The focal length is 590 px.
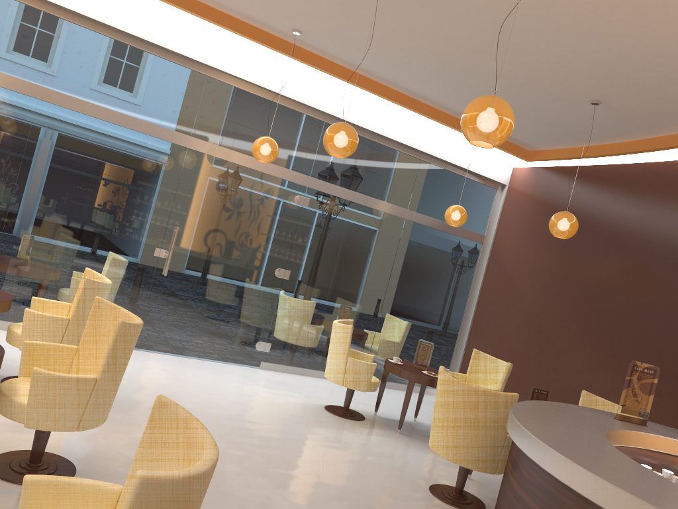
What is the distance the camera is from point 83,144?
6515mm

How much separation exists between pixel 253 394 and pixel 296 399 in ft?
1.81

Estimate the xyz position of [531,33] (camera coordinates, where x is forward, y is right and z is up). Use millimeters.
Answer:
(5121, 1678, 1926)

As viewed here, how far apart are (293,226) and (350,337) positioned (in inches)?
80.9

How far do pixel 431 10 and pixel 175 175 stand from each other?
11.6 ft

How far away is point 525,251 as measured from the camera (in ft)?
28.5

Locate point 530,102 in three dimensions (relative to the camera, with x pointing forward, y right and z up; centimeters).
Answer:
(681, 222, 176)

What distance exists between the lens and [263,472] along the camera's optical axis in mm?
4350

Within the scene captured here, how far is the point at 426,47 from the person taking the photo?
19.7 ft

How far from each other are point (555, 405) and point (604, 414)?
0.45 m

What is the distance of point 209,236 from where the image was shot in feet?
23.9

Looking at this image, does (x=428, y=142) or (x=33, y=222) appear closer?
(x=33, y=222)

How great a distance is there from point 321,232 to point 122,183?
2624 millimetres

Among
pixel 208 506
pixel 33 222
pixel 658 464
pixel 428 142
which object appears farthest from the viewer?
pixel 428 142

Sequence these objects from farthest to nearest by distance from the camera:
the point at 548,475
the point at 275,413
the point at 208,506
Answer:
1. the point at 275,413
2. the point at 208,506
3. the point at 548,475

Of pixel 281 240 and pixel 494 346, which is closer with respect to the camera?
pixel 281 240

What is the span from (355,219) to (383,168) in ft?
2.76

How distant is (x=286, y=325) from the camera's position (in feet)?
25.9

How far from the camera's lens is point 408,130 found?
27.4 ft

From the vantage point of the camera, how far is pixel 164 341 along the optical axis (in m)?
7.17

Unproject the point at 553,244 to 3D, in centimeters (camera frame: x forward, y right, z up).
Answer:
(825, 302, 13)

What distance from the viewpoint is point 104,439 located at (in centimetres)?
417

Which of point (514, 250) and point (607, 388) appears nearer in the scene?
point (607, 388)
